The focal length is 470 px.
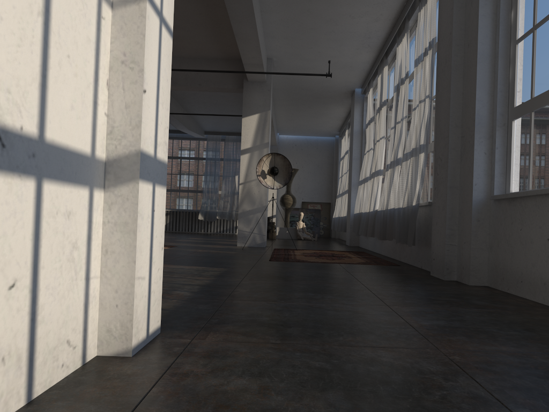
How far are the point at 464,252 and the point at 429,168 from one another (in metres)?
1.95

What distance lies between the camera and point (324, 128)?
56.2ft

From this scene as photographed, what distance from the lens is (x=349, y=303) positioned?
3.24 metres

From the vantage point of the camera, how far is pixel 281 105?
14.0 metres

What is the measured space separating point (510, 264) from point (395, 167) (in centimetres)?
359

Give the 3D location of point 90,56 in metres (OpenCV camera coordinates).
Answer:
(-0.72, -0.56, 1.67)

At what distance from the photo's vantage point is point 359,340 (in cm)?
223

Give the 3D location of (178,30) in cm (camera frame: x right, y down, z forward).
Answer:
(-213, -339, 867)

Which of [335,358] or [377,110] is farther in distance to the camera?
[377,110]

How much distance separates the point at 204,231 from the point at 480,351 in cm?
1695

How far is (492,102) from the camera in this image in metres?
4.60

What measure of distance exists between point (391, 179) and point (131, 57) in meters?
6.25

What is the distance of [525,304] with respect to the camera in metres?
3.51

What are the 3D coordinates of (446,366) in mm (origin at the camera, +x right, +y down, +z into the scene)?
(598, 588, 1865)

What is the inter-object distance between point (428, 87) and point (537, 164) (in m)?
2.54

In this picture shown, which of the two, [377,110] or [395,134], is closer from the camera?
[395,134]

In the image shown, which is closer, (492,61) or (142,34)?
(142,34)

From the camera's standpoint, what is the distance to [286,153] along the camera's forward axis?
18.9 meters

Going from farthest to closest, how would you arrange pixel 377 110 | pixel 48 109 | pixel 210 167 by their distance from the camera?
pixel 210 167 > pixel 377 110 > pixel 48 109

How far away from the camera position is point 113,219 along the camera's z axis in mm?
1838

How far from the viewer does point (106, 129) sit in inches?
72.4

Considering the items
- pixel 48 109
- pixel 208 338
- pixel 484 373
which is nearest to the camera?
pixel 48 109

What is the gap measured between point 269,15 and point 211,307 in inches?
248
